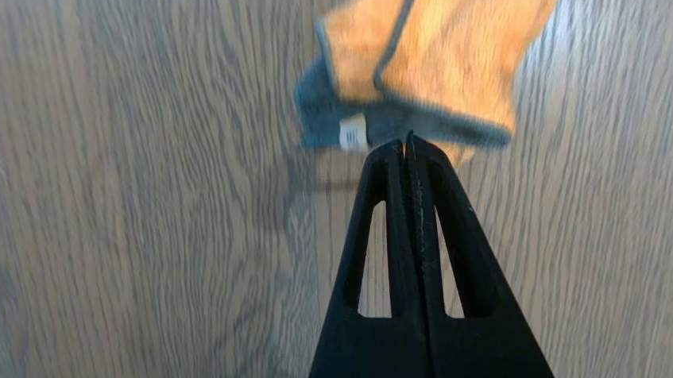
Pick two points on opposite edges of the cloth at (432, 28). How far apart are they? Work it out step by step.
True size ~ 10.3 cm
Edge pixels: (353, 0), (522, 60)
Apparent size = sqrt((522 - 353)**2 + (60 - 0)**2) = 179 px
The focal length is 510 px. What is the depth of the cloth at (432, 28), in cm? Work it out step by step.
Distance = focal length * true size / apparent size = 510 * 10.3 / 179 = 29.3 cm
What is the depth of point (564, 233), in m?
0.365
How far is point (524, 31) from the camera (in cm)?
27.0
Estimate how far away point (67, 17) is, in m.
0.318
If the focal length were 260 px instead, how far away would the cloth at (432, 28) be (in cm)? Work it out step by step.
Distance = focal length * true size / apparent size = 260 * 10.3 / 179 = 15.0 cm
